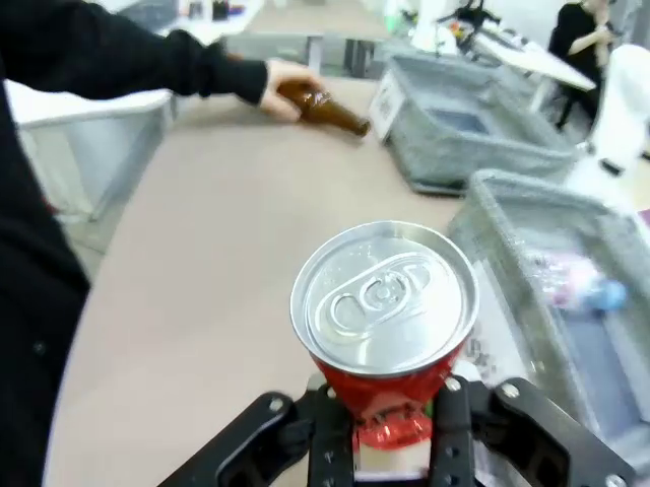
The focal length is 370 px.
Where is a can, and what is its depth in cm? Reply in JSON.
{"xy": [384, 304], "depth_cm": 8.6}
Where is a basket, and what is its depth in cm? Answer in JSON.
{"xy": [481, 137], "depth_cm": 37.7}
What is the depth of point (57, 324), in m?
0.296
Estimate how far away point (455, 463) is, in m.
0.075
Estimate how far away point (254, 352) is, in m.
0.281
